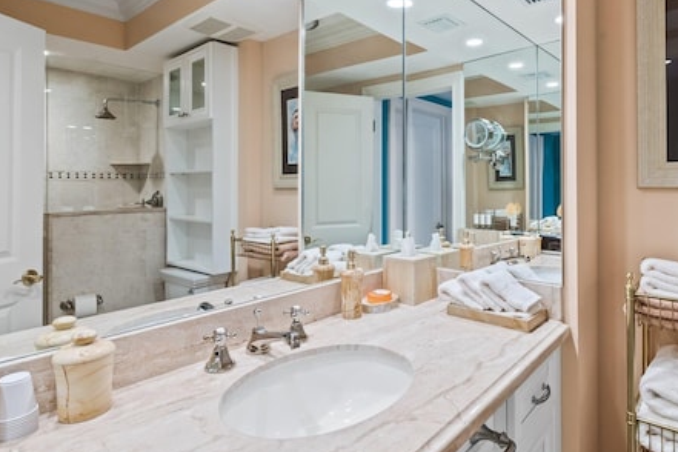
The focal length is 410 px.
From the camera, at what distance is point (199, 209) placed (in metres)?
1.15

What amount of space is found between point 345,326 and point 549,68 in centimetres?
119

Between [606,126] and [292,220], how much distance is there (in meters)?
1.20

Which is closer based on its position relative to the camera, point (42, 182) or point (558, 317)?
point (42, 182)

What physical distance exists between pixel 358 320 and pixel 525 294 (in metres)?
0.59

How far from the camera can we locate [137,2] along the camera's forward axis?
3.23 feet

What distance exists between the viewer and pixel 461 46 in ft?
5.73

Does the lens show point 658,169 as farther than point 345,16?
No

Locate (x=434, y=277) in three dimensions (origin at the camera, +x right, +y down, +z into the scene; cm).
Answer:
(42, 21, 173)

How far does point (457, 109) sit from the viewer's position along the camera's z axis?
5.88 ft

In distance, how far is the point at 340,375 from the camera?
122cm

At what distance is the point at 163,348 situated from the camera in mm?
1124

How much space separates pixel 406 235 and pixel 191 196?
1.03 metres

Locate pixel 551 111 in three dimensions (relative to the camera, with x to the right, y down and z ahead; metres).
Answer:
(0.78, -0.42, 1.37)

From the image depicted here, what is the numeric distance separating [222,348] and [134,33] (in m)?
0.80

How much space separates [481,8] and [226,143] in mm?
1296

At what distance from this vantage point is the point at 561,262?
1324 millimetres

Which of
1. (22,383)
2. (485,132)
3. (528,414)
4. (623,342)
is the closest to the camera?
(22,383)

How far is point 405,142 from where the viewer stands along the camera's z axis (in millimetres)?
1859

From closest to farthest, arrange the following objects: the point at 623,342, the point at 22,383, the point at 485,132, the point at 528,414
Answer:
the point at 22,383 → the point at 528,414 → the point at 623,342 → the point at 485,132

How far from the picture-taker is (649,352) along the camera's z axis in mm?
1345

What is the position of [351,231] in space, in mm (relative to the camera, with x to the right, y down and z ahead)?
(65, 16, 1780)
